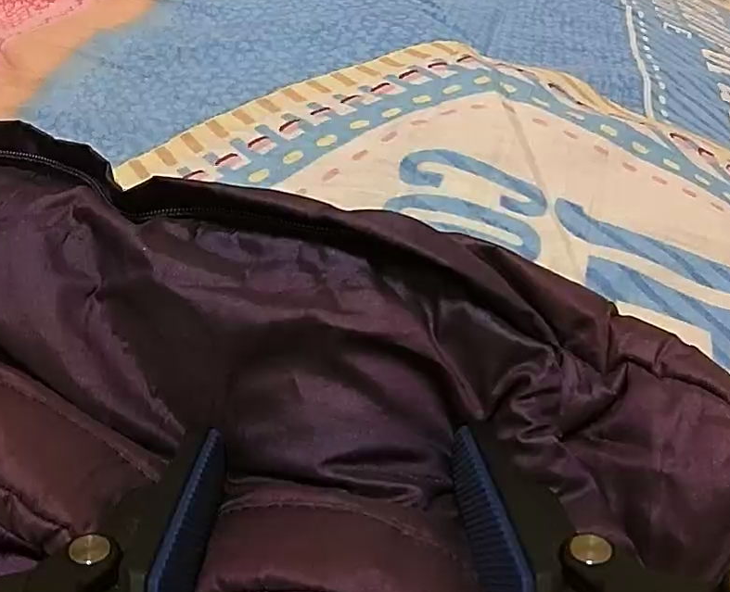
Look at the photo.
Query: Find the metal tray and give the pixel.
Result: I can't spot any metal tray.
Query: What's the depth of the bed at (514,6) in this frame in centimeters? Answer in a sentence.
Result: Its depth is about 25.3 centimeters.
